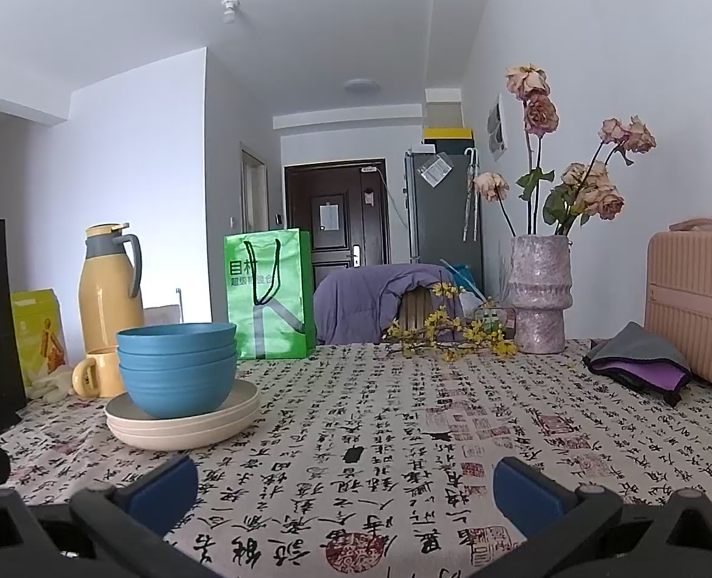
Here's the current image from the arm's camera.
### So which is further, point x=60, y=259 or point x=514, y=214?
point x=60, y=259

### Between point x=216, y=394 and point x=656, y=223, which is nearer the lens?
point x=216, y=394

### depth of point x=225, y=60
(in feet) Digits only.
10.8

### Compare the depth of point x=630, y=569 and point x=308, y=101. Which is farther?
point x=308, y=101

